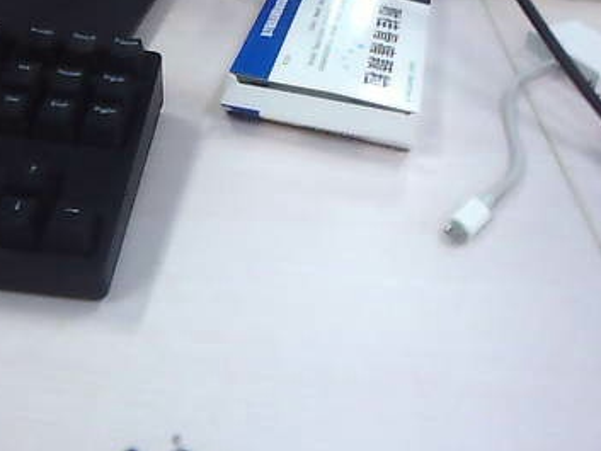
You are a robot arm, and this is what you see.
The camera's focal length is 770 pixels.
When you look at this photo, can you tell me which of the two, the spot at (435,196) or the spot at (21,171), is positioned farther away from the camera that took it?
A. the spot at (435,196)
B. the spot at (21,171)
A.
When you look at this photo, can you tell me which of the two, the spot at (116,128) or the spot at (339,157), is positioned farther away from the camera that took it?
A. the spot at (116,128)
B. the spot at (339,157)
B.
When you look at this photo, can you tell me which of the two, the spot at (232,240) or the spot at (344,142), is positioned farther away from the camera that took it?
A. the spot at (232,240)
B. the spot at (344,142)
B.
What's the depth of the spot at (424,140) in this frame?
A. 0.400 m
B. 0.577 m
A.
